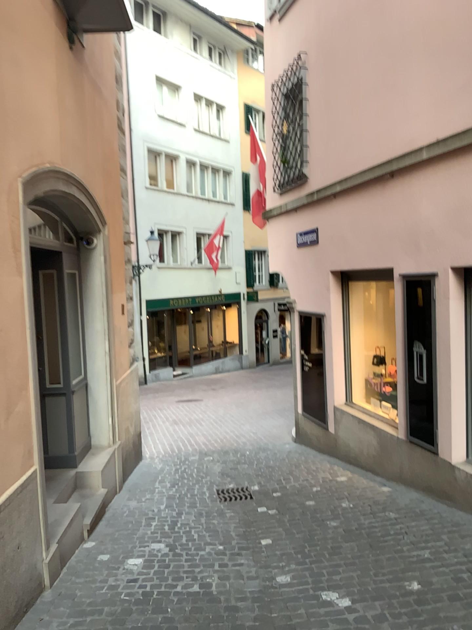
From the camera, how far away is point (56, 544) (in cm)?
373

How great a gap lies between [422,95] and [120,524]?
15.0ft

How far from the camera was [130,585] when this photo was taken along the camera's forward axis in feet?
11.3

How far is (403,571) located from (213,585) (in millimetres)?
1247

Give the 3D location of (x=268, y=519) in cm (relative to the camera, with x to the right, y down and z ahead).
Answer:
(27, 180, 461)

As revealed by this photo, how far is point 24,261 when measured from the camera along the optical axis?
10.5 ft

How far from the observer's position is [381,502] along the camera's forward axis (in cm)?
486

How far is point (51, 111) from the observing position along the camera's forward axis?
4023 mm

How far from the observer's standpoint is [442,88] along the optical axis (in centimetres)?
448

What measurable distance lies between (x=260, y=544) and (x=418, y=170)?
3485mm

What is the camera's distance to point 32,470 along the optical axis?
3.22 metres

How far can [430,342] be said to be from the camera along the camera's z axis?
4793 millimetres

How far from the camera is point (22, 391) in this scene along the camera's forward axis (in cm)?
317

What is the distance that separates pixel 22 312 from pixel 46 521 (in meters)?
1.49

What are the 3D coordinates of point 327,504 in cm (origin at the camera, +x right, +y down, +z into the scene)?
(84, 178, 489)

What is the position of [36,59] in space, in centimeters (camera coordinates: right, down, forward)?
(-142, -180, 373)

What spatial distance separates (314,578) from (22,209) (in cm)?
301
